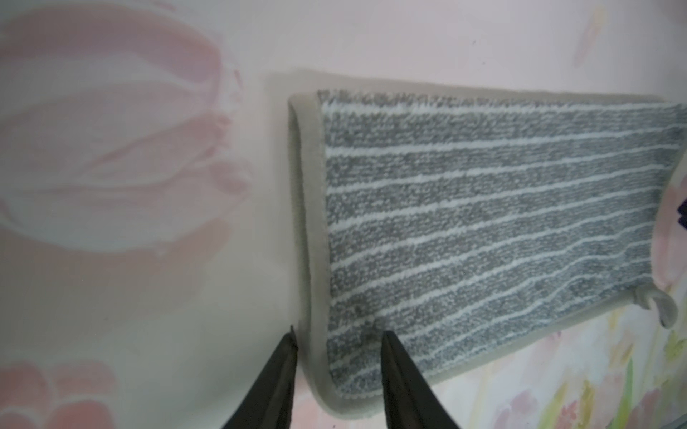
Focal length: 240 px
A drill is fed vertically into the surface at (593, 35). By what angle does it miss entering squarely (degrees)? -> 0
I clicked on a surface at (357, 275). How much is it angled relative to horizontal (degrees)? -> 3
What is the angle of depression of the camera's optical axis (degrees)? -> 67
